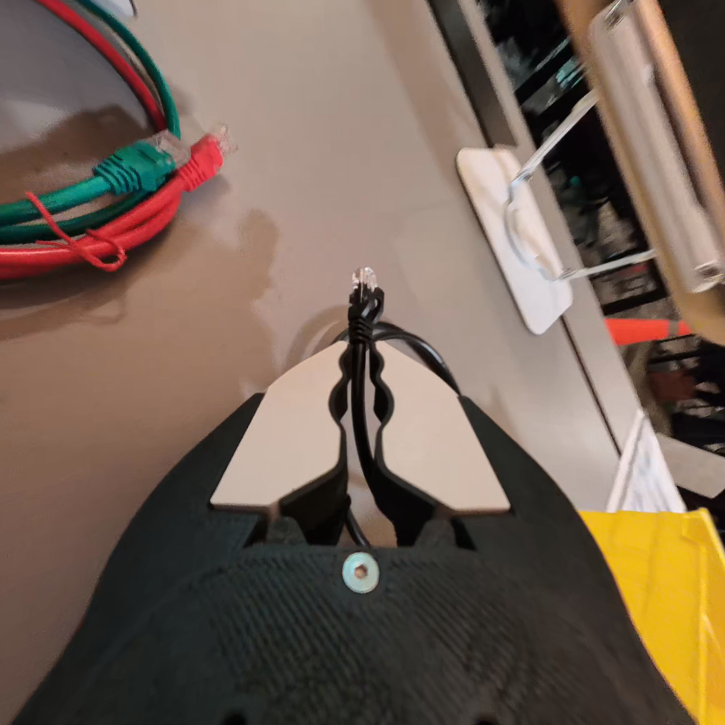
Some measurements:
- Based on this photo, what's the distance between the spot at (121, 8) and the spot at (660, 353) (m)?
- About 5.236 metres.
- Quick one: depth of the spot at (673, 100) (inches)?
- About 8.3 inches.
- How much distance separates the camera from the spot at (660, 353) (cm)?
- About 374.9 centimetres.
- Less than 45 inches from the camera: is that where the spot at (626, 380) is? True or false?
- True.
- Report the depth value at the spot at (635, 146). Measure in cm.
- About 22.6 centimetres.
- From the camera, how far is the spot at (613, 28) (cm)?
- About 20.7 centimetres.
